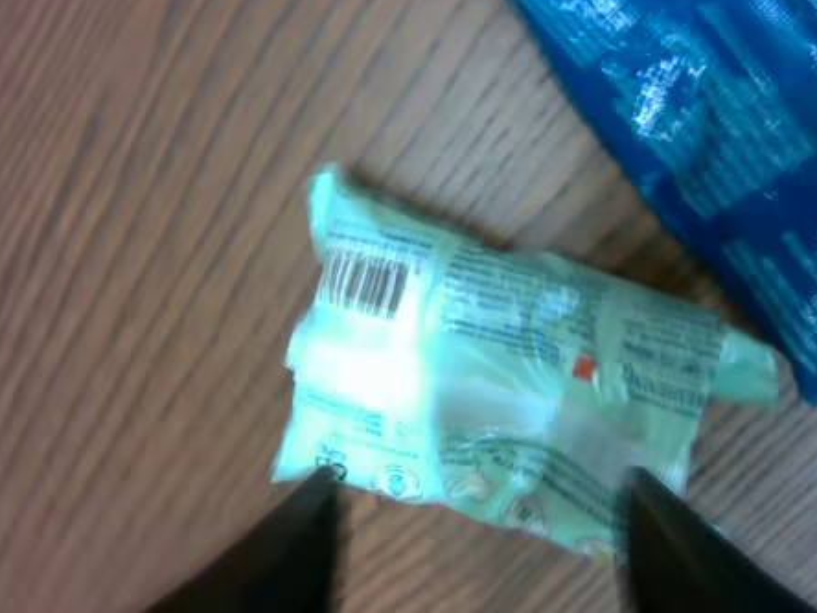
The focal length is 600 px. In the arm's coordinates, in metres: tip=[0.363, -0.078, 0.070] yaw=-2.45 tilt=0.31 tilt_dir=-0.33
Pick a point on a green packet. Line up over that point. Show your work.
Green packet: at (506, 374)
Where the gripper would land: (512, 392)
Offset right in the image: about -0.001 m
Offset up in the image: about 0.005 m
Image right, in the arm's axes = (cos(yaw), sin(yaw)) = (cos(-2.45), sin(-2.45)) = (-0.770, -0.638)
Image up, in the arm's axes = (-sin(yaw), cos(yaw)) = (0.638, -0.770)
Move = offset right * image right + offset up * image up = -0.001 * (-0.770, -0.638) + 0.005 * (0.638, -0.770) = (0.004, -0.003) m
Target = tip + move = (0.363, -0.078) + (0.004, -0.003) = (0.367, -0.081) m
Distance to move = sqrt(0.004^2 + (-0.003)^2) = 0.005 m
Already lined up (within 0.02 m)? 0.005 < 0.02, so yes
